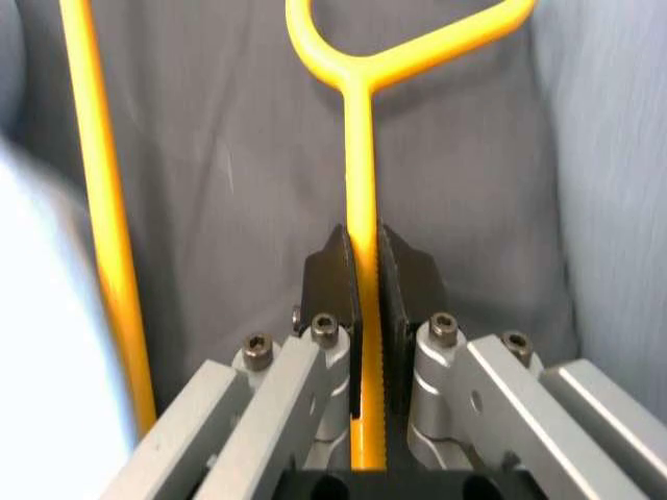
### What's the camera depth reading for the spot at pixel column 433, row 165? Roughly is fine.
7 inches

### If I'm looking through this camera, how far away is the spot at pixel column 502, row 244? Roughly is fine.
6 inches

### Of the spot at pixel column 132, row 84 and the spot at pixel column 522, row 389, which lies nearer to the camera?
the spot at pixel column 522, row 389

### Quick one: depth of the spot at pixel column 56, row 70? Roughly is fine.
7 inches

